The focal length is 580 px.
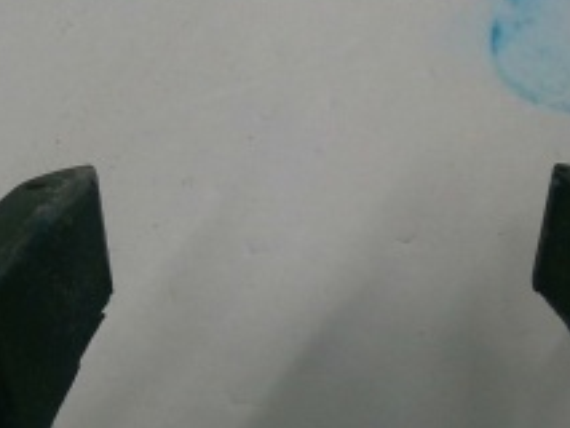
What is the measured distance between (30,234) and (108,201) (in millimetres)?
86

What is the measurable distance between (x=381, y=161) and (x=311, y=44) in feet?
0.155

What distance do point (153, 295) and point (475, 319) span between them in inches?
3.00

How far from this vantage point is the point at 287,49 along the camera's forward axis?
0.560ft

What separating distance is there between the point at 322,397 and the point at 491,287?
0.042 m

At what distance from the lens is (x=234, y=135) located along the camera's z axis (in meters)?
0.161

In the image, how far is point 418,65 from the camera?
0.501ft

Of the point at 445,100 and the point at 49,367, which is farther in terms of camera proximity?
the point at 445,100

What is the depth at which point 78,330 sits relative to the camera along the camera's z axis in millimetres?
90

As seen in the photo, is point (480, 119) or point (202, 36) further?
point (202, 36)

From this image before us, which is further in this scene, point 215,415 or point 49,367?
point 215,415

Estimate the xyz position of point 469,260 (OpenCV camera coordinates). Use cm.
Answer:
(3.9, 1.0, 12.3)

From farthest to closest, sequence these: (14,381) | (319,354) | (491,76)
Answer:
1. (491,76)
2. (319,354)
3. (14,381)

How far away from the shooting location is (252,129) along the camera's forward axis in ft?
0.525

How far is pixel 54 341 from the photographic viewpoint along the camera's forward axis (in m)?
0.082

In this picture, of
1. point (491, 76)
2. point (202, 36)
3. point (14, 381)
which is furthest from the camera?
point (202, 36)

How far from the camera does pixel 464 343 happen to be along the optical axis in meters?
0.115

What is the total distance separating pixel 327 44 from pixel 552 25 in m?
0.059

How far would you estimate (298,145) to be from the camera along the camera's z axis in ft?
0.500

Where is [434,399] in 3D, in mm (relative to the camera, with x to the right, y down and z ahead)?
(29, 36, 112)

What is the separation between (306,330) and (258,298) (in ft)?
0.047

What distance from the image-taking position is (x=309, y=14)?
17.5 cm

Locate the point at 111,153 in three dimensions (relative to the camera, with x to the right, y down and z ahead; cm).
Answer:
(-5.1, -1.8, 17.3)
